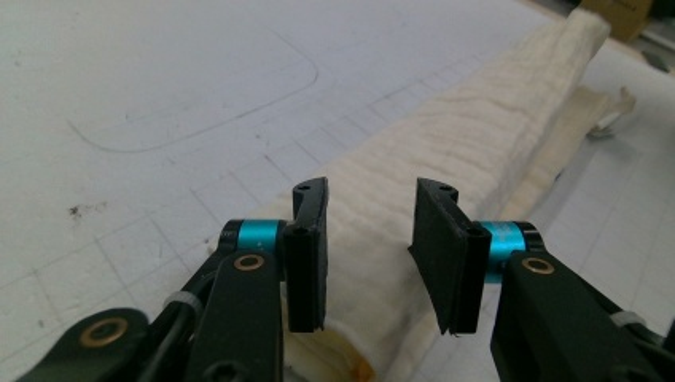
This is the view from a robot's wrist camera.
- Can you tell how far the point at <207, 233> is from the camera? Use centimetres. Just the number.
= 14.1
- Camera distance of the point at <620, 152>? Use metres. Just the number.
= 0.241
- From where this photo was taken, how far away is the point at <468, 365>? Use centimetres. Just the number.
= 12.7
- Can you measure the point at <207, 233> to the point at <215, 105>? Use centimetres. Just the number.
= 8.3
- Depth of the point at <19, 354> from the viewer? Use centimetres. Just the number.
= 10.4
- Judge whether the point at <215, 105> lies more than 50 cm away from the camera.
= Nope
